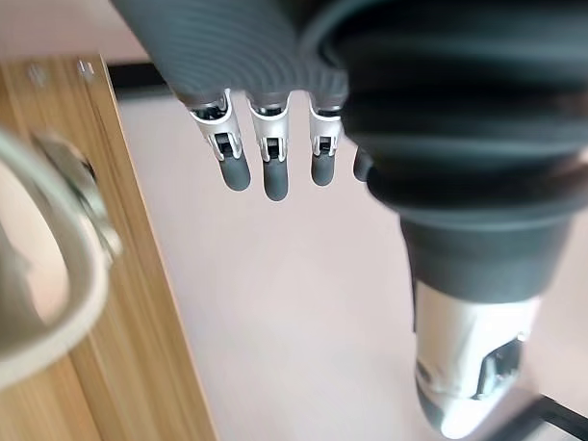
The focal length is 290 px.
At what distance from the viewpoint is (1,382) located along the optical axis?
131mm

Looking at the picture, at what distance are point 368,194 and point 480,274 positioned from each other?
0.28m

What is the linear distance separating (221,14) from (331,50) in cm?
2.2

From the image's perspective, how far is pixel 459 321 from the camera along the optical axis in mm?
65

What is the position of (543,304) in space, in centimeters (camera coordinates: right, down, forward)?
(40.3, 13.6, 45.6)

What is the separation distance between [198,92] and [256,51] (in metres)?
0.02

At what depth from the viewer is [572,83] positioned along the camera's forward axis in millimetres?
45

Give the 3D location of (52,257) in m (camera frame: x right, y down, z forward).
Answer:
(-0.118, 0.018, 0.145)

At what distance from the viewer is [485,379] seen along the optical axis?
0.229 feet

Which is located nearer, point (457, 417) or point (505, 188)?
point (505, 188)

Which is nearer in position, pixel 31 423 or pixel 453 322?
pixel 453 322

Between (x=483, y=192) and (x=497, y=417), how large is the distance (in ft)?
1.84

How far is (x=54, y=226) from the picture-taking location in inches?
5.75

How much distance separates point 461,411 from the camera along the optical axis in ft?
0.25

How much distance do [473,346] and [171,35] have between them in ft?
0.32

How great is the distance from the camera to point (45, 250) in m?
0.14

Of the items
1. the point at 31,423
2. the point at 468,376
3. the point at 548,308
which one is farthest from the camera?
the point at 548,308

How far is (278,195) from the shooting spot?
0.18 metres

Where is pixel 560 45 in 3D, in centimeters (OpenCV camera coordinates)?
(3.8, -2.5, 4.2)

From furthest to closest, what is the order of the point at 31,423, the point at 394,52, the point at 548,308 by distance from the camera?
the point at 548,308
the point at 31,423
the point at 394,52

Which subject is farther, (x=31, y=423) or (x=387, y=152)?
(x=31, y=423)

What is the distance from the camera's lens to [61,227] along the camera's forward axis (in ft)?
0.48
